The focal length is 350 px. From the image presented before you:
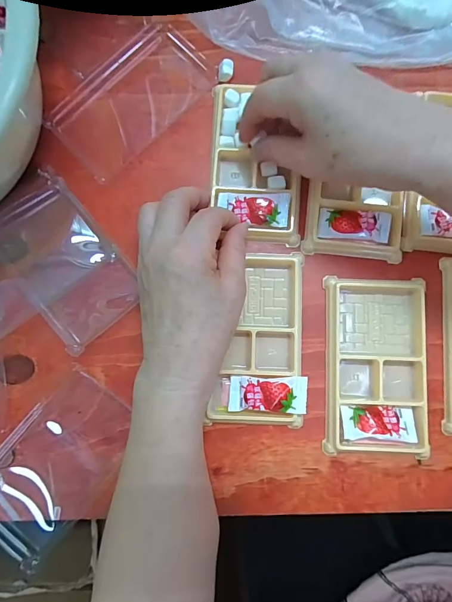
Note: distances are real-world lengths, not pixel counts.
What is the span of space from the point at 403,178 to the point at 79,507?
33.0cm

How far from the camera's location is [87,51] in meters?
0.316

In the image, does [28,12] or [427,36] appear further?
[427,36]

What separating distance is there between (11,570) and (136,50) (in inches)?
30.74

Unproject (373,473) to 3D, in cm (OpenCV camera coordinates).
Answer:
(11.5, 13.5, 27.7)

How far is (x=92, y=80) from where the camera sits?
31.4 cm

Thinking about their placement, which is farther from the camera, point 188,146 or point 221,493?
point 188,146

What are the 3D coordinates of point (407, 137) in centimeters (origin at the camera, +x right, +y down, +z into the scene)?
(10.1, -9.1, 19.7)

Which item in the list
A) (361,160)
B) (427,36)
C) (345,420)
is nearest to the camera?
(361,160)

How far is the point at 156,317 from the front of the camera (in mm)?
230

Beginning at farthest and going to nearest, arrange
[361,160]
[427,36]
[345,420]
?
[427,36] → [345,420] → [361,160]

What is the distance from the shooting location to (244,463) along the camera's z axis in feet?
0.912

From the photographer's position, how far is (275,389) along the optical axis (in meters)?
0.269

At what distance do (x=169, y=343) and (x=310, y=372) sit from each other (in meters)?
0.124

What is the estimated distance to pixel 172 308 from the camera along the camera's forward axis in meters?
0.223

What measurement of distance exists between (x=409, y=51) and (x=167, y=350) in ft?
1.040

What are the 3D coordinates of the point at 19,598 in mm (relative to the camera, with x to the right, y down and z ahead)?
(-336, 486, 577)

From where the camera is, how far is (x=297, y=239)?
0.959 ft

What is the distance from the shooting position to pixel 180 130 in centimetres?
31.2

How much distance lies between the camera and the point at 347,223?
285 mm

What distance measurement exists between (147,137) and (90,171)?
0.191 feet

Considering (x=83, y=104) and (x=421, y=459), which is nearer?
(x=421, y=459)

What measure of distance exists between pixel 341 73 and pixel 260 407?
0.740 feet
